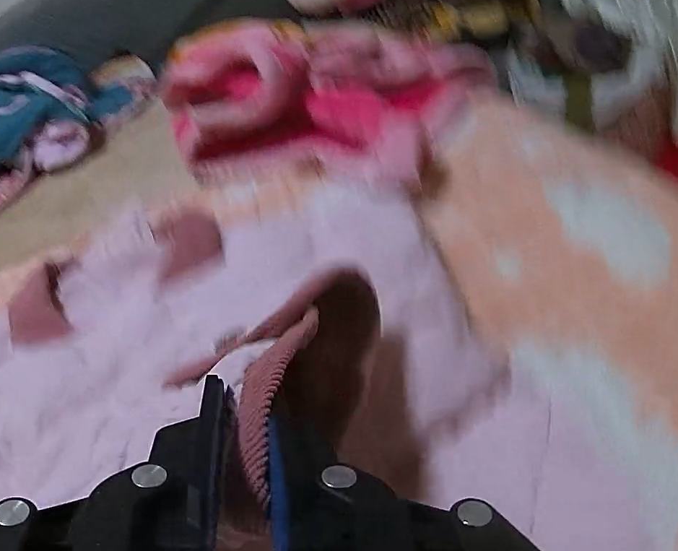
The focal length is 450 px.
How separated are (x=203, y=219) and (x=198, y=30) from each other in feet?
5.073

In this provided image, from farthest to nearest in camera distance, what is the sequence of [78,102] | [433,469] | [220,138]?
[78,102], [220,138], [433,469]

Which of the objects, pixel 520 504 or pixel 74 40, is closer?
pixel 520 504

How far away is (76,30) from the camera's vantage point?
140.5 centimetres

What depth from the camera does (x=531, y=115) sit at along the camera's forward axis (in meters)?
0.528

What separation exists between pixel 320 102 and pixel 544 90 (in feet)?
3.065

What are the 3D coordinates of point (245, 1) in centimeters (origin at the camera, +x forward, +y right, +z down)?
(155.7, -33.1, -113.6)

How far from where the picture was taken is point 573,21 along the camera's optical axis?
110.9 centimetres

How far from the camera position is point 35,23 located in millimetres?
1331

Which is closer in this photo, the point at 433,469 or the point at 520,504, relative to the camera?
the point at 520,504

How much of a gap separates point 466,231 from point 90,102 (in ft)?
3.911

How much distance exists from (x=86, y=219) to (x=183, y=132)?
0.207m

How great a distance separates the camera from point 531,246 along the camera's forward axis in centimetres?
34.1

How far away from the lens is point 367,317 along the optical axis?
0.560 feet

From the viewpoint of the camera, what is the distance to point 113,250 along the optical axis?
424 millimetres

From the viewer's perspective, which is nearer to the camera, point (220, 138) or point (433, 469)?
point (433, 469)

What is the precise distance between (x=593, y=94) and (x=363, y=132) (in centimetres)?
99.0

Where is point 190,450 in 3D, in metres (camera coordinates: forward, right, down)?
(0.085, -0.030, 0.037)

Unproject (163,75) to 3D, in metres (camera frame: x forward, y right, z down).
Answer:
(1.472, -0.635, -0.773)

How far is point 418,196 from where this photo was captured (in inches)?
17.05

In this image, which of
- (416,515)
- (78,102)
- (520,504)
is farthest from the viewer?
(78,102)

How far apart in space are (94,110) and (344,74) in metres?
0.857

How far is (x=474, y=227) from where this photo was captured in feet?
1.234
